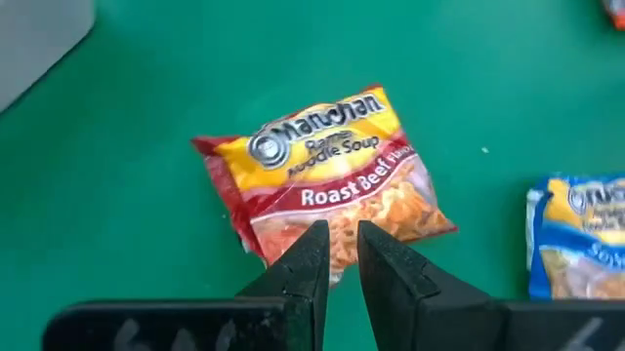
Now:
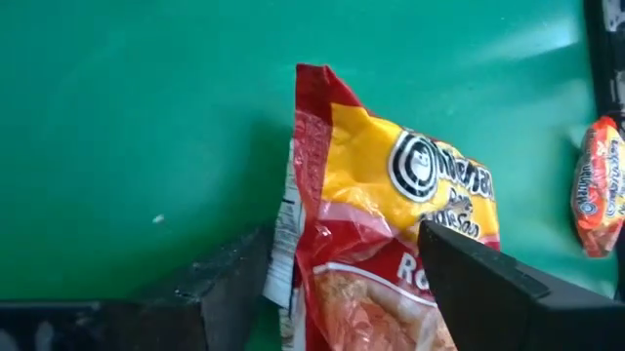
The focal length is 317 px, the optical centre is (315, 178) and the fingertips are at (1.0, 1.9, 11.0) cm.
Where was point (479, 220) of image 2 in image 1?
[373, 132]
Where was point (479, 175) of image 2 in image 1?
[353, 106]
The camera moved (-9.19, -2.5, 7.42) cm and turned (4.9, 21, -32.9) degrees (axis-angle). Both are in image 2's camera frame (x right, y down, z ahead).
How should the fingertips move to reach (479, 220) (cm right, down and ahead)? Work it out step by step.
In image 1: (373, 132)
Lens distortion: small
Without the rotation = (373, 132) rotated by (-4.9, -21, 32.9) degrees = (270, 164)
Shift in x = 270 - 479 = -209 px
Pixels from centre = 270 - 315 = -45 px
Depth = (focal length * move right - pixels from centre * move ahead) / shift = (317 * (-9.19) - (-45) * 7.42) / (-209) = (-2913.23 - (-333.9)) / (-209) = -2579.33 / (-209) = 12.3 cm
Right of the camera = (x - centre x) * depth / focal length = (479 - 315) * 12.3 / 317 = 6.4 cm
Down from the camera = (y - centre y) * depth / focal length = (220 - 178) * 12.3 / 317 = 1.6 cm
Offset = (right, down, depth) - fingertips = (6.4, 1.6, 12.3) - (1.0, 1.9, 11.0) = (5.4, -0.3, 1.3) cm
Would the fingertips close on that exact spot? no
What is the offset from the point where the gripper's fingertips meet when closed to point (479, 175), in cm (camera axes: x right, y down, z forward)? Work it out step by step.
In image 1: (353, 106)
Lens distortion: small
Without the rotation = (353, 106) rotated by (-4.9, -21, 32.9) degrees = (267, 132)
Shift in x = 267 - 479 = -212 px
Pixels from centre = 267 - 315 = -48 px
Depth = (focal length * move right - pixels from centre * move ahead) / shift = (317 * (-9.19) - (-48) * 7.42) / (-212) = (-2913.23 - (-356.16)) / (-212) = -2557.07 / (-212) = 12.1 cm
Right of the camera = (x - centre x) * depth / focal length = (479 - 315) * 12.1 / 317 = 6.3 cm
Down from the camera = (y - centre y) * depth / focal length = (175 - 178) * 12.1 / 317 = -0.1 cm
Offset = (right, down, depth) - fingertips = (6.3, -0.1, 12.1) - (1.0, 1.9, 11.0) = (5.3, -2.0, 1.1) cm
Would the fingertips close on that exact spot? no
